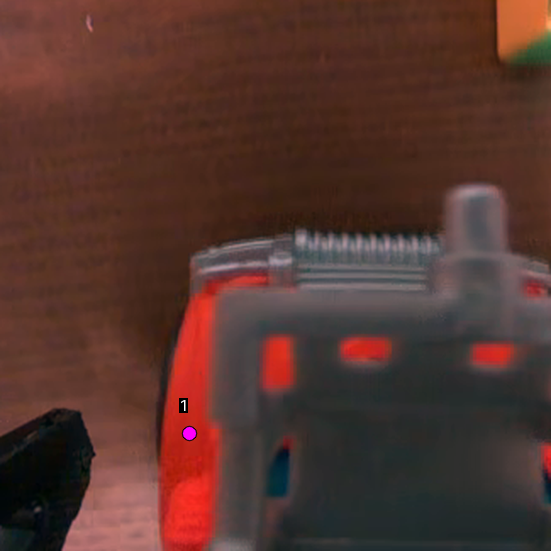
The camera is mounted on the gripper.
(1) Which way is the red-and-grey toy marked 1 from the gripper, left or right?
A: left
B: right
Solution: A
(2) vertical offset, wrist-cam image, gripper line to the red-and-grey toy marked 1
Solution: up 1.1 cm
